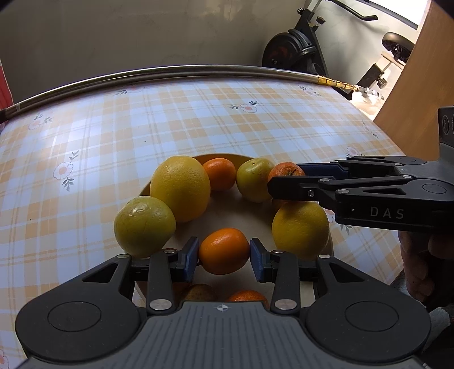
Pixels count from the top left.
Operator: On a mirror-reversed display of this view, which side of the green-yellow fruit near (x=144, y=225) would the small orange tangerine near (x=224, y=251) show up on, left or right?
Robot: left
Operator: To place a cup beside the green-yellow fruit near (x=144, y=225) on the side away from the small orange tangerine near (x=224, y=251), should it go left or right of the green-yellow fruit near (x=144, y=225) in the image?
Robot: left
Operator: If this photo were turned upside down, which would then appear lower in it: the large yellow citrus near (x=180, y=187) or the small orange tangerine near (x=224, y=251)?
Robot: the large yellow citrus
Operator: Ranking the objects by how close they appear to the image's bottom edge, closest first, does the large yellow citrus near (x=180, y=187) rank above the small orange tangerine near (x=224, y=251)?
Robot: no
